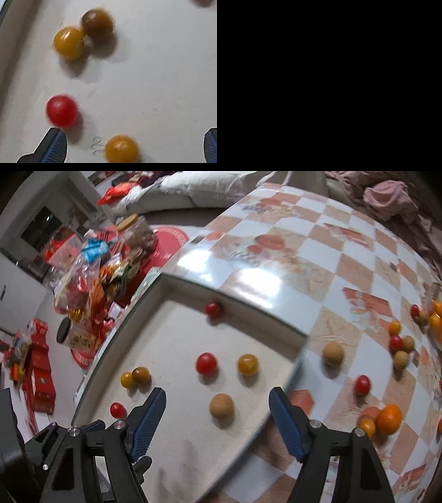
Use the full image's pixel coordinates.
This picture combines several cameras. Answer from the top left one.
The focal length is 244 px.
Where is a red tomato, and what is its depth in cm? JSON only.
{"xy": [62, 111], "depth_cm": 14.2}
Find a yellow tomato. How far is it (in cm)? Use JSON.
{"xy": [121, 151], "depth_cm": 13.3}
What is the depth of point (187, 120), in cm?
15.7
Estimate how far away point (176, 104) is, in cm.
15.9
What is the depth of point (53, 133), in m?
0.105
